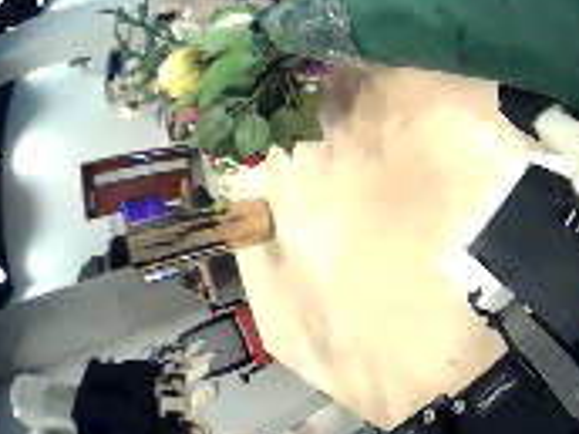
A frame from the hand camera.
> Would you say pixel (291, 351) lies more than 30 centimetres from where the camera is?
Yes.
> How much further away from here is pixel (301, 179) than pixel (472, 153)? No need to be exact. Reply in plain English.
Around 27 centimetres, I think.
> Looking at this photo, what's the depth of pixel (432, 92)? No need to be exact. Reply in plain English.
The depth is 22 centimetres.
> camera to pixel (412, 240) distance pls
No need to be exact. Reply in plain English.
It's roughly 26 centimetres from the lens.
